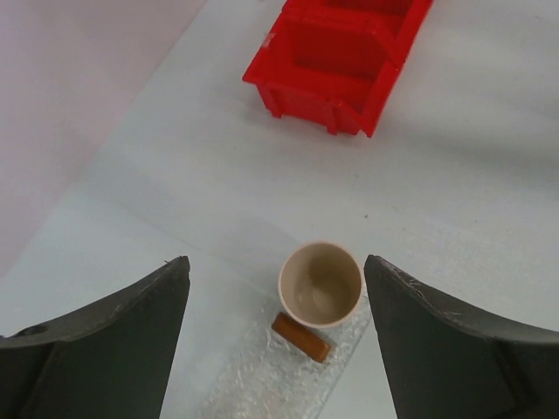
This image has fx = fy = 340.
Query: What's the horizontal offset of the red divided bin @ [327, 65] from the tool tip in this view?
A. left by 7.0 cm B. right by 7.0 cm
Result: B
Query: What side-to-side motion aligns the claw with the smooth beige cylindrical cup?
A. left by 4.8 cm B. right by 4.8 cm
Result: B
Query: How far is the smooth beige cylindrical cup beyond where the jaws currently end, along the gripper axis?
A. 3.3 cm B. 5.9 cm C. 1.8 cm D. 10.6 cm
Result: D
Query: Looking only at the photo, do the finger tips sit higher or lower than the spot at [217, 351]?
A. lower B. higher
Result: B
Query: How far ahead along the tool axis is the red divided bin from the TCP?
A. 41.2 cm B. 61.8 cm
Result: A
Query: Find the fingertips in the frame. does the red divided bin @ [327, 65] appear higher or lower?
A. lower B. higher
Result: B
